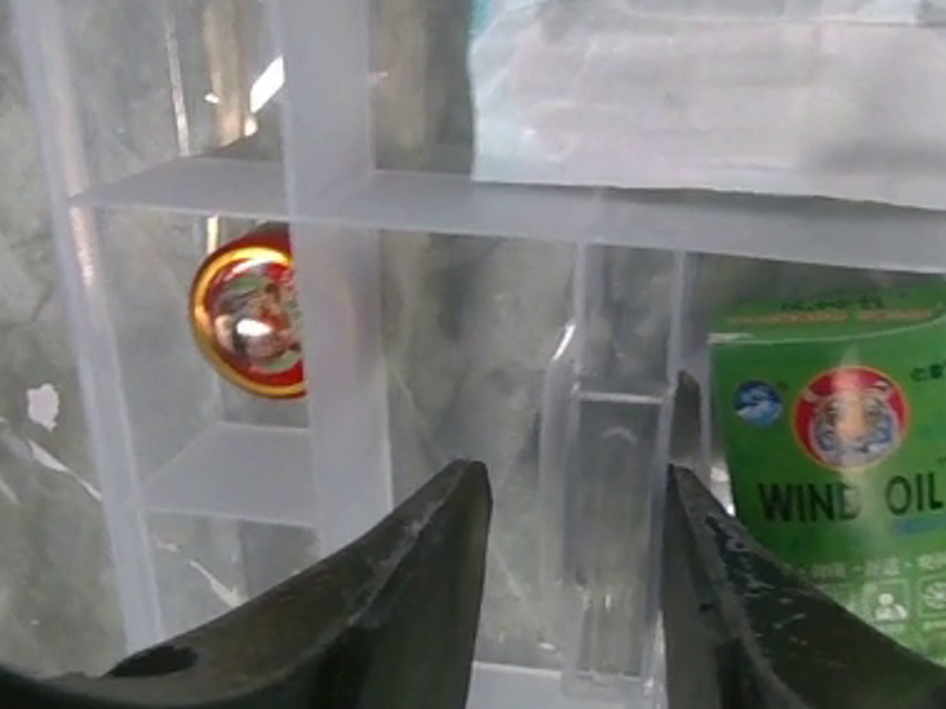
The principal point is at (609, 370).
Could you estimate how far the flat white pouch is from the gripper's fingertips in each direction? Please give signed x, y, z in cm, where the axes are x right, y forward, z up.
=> (2.5, -1.8, 5.8)
